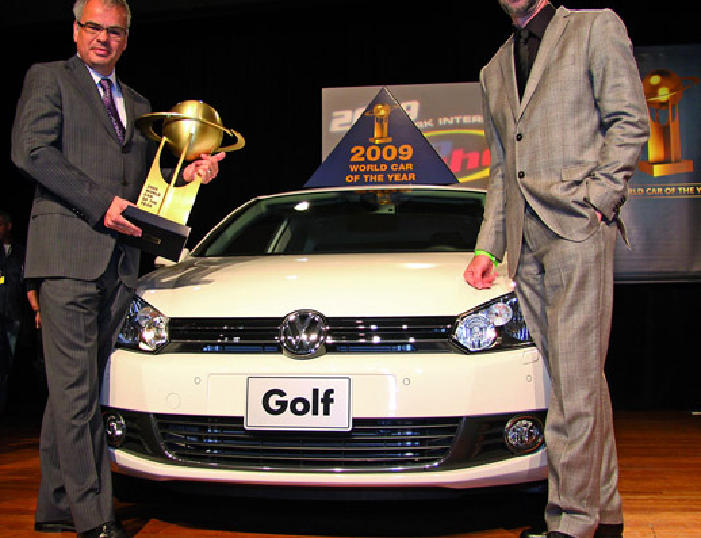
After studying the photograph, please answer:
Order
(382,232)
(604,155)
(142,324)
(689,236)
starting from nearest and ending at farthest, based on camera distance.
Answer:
(604,155)
(142,324)
(382,232)
(689,236)

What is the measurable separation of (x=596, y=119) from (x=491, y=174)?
1.07 ft

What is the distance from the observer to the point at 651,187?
519 centimetres

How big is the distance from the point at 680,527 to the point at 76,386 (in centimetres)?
165

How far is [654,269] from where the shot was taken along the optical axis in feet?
17.0

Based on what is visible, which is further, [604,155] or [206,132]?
[206,132]

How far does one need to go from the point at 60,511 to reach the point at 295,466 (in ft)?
2.33

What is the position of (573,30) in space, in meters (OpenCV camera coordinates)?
(0.51, -0.55, 1.72)

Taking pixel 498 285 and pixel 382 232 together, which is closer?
pixel 498 285

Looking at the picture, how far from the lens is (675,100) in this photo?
5.21 m

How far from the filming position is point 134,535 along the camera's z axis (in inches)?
79.5

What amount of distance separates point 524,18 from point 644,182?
3775mm

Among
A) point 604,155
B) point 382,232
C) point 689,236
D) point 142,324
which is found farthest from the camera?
point 689,236

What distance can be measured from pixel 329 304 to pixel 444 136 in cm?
368

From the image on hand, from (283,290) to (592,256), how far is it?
0.75 meters

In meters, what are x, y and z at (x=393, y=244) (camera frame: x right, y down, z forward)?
(0.15, -0.09, 2.69)

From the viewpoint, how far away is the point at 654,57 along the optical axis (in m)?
5.22

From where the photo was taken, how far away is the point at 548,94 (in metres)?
1.72

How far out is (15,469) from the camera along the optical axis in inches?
123

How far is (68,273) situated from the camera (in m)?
1.87

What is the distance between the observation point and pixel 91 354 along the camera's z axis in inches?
75.0

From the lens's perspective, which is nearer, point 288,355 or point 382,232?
point 288,355

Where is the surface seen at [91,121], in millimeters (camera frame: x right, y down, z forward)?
(-671, -382, 1951)
